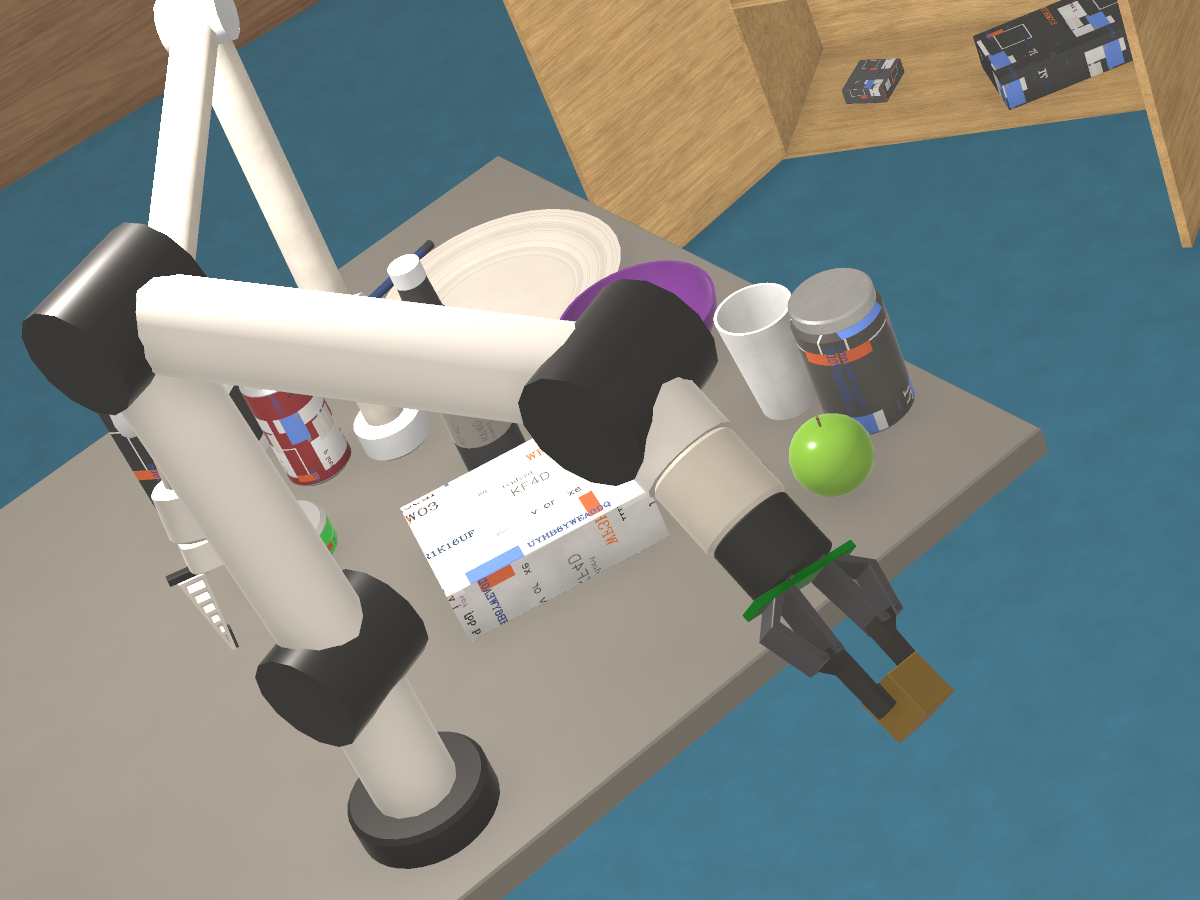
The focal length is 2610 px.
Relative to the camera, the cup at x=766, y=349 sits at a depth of 2.3 m.
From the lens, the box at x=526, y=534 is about 2.2 m away.
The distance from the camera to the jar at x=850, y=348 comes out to 2.2 m.
